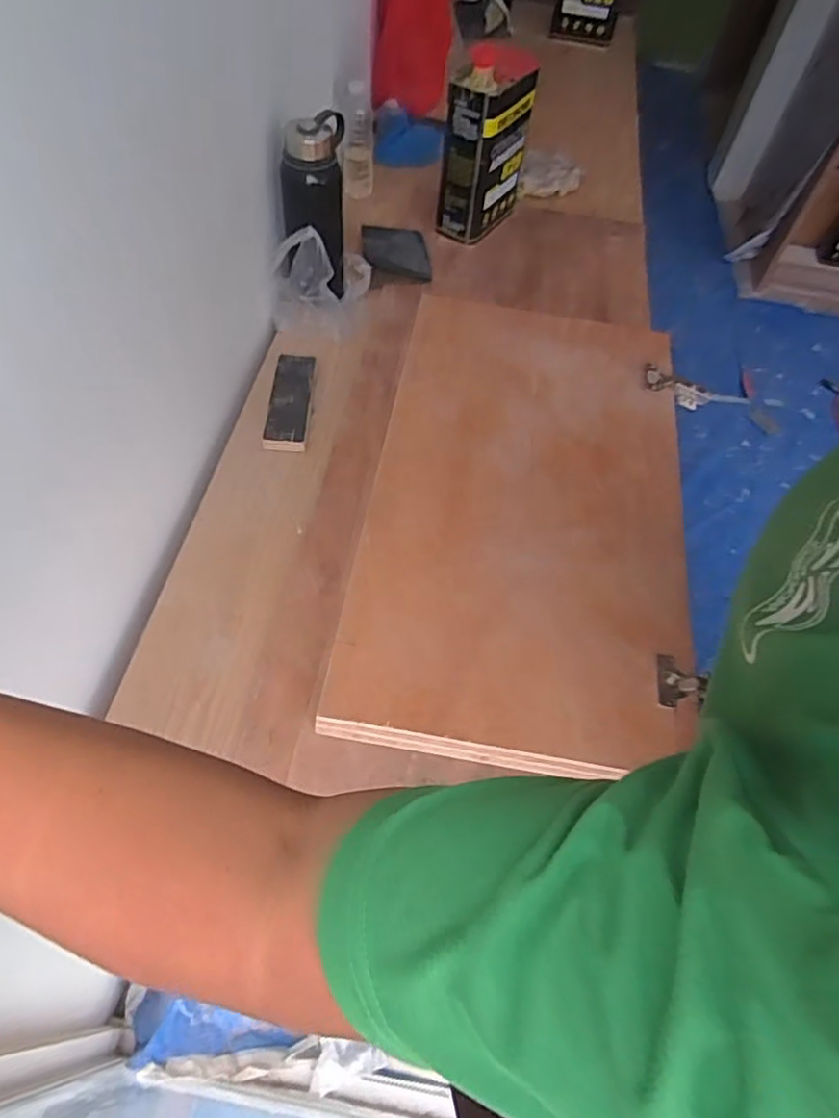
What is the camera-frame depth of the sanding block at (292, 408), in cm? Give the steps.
Edges: (297, 355), (283, 449)
Physical size parallel to the image plane ~ 13.7 cm
Size in pixels = sqrt((297 - 283)**2 + (449 - 355)**2) = 95 px
Focal length ~ 640 px
Distance from the camera = focal length * physical size / size in pixels = 640 * 13.7 / 95 = 92.3 cm
